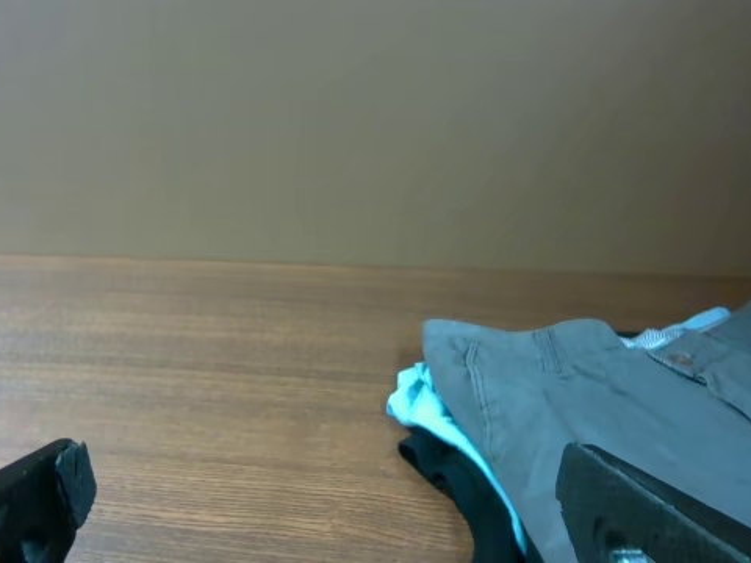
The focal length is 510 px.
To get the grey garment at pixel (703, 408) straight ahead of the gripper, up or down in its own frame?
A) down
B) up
A
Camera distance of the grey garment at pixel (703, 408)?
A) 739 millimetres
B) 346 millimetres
B
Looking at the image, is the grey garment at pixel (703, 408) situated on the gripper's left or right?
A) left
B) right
B
